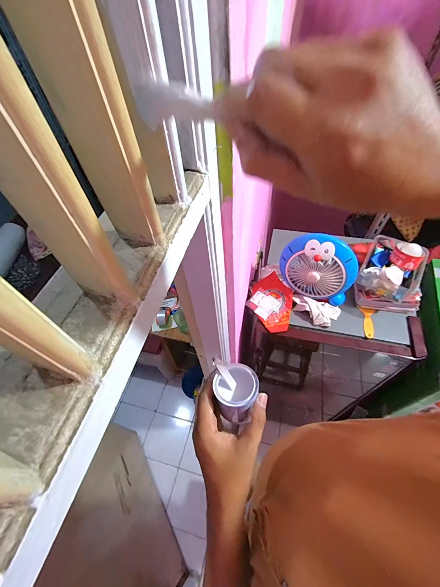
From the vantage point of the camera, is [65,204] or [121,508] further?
[121,508]

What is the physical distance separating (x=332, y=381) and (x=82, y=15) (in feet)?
7.812

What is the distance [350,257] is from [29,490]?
0.851m

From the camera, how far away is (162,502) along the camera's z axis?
6.168ft

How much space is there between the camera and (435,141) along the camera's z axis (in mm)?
145

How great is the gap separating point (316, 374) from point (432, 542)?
7.073 ft

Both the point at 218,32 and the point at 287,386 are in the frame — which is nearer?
the point at 218,32

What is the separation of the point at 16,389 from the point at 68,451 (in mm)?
58

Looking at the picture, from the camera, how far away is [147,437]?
206.6cm

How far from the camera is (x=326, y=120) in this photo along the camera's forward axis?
0.389ft

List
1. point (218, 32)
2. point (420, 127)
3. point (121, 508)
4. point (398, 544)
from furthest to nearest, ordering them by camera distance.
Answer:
1. point (121, 508)
2. point (218, 32)
3. point (398, 544)
4. point (420, 127)

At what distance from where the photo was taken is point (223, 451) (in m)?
0.304

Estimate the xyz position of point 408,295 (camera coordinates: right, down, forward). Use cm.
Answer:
(59.4, 0.7, 84.0)

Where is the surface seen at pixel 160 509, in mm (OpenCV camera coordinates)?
(-400, 1463, 1801)

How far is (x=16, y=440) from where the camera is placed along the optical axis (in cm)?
16.6

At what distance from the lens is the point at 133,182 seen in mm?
206

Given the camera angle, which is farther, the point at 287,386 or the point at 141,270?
the point at 287,386

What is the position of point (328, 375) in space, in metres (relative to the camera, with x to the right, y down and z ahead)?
(0.884, 0.665, 2.163)

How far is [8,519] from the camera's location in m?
0.147

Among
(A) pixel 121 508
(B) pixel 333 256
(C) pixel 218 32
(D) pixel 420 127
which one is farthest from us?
(A) pixel 121 508

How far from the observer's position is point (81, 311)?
0.733 ft

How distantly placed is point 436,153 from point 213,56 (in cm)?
25.3

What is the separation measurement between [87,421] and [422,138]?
0.268 metres
